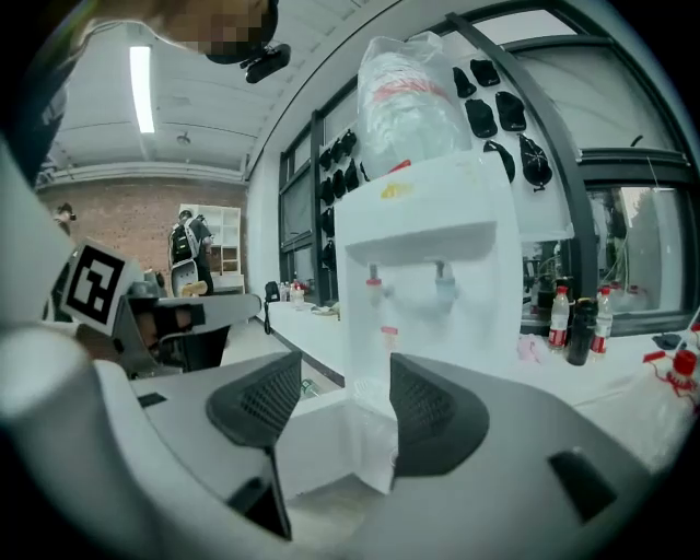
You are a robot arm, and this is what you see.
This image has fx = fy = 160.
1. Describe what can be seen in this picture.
Two gripper jaws with dark textured pads point towards a white water dispenser with a large clear bottle on top. Black caps hang on the wall behind it, and bottles with red caps stand near the windows on the right. On the left, a person with a backpack stands near white shelves and a brick wall.
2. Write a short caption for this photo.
Gripper facing a white water dispenser
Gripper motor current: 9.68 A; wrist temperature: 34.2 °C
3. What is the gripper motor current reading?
9.68 A
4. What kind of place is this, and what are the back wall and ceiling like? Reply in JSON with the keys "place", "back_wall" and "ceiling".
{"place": "indoor room", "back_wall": "brick", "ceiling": "white with a long light"}
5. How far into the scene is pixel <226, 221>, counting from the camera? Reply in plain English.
Approximately 2.35 m.
